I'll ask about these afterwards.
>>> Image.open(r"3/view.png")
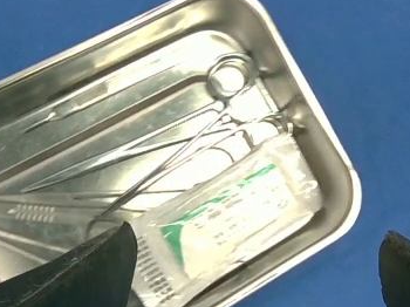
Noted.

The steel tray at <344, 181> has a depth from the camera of 25.7cm.
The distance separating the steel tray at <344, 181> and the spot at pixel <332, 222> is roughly 2.6cm.
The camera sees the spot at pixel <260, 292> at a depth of 28.0cm.
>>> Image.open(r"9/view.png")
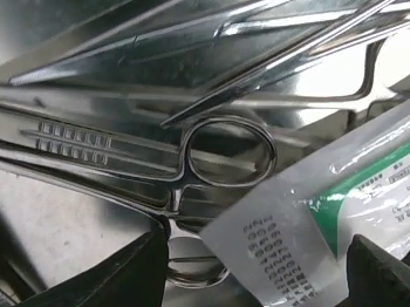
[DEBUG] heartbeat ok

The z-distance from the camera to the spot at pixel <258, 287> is 15.0cm.
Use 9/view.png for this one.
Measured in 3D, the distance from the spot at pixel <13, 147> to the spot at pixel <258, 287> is 8.7cm.
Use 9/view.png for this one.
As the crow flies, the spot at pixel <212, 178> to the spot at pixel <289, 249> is 3.4cm.
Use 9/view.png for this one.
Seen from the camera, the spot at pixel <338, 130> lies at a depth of 14.3cm.
